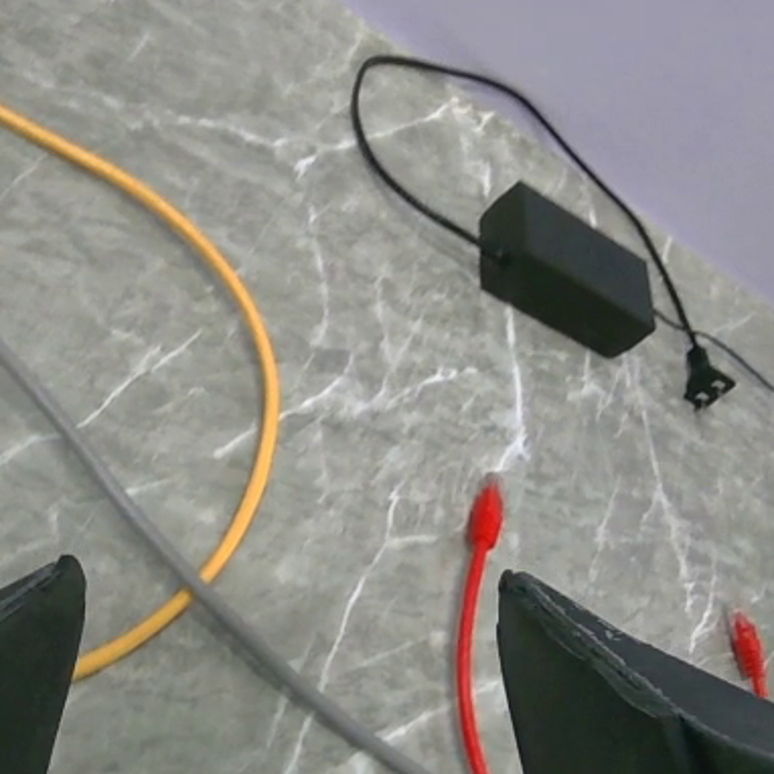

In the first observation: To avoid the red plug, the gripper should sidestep left.
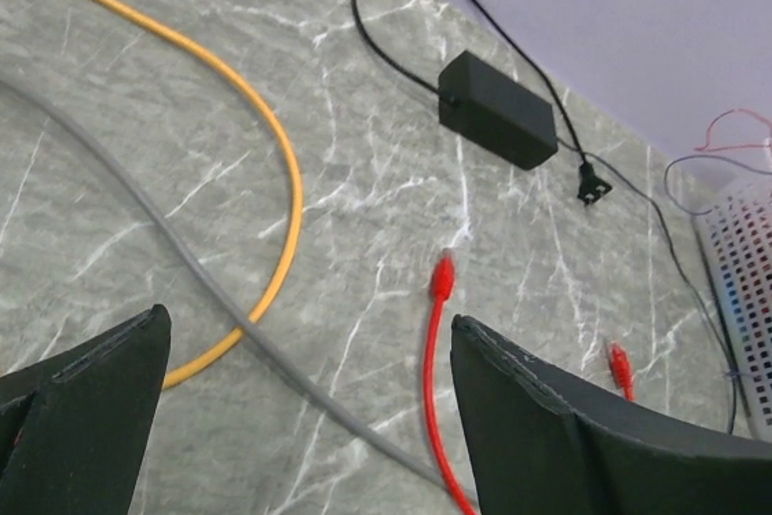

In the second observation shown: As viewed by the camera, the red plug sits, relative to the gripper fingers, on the right.
